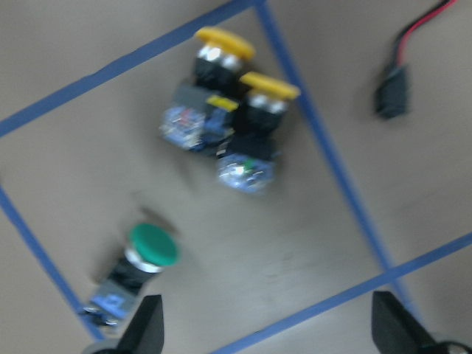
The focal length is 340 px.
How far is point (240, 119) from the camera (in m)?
0.228
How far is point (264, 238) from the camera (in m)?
0.275
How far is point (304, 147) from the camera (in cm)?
26.1
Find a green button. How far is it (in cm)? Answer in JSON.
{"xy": [151, 241], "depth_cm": 23.8}
